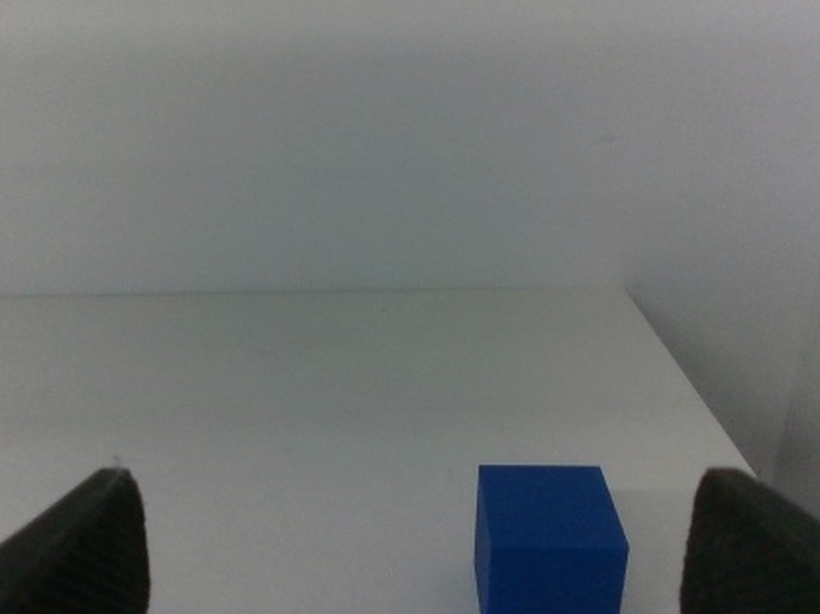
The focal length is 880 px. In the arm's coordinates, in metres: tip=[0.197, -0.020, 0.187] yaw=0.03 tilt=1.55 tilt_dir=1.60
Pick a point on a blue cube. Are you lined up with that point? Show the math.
Blue cube: at (552, 544)
Where the gripper would land if it went straight down: below the image
Offset right in the image ≈ 0.056 m
Offset up in the image ≈ 0.160 m
Image right, in the arm's axes = (cos(yaw), sin(yaw)) = (cos(0.03), sin(0.03)) = (1.000, 0.030)
Image up, in the arm's axes = (-sin(yaw), cos(yaw)) = (-0.030, 1.000)
Move = offset right · image right + offset up · image up = 0.056 · (1.000, 0.030) + 0.160 · (-0.030, 1.000) = (0.051, 0.162) m
Target = tip + move = (0.197, -0.020) + (0.051, 0.162) = (0.248, 0.142) m
Length of the move = √(0.051² + 0.162²) = 0.170 m
Lined up (within 0.02 m)? 0.170 ≥ 0.02, so no
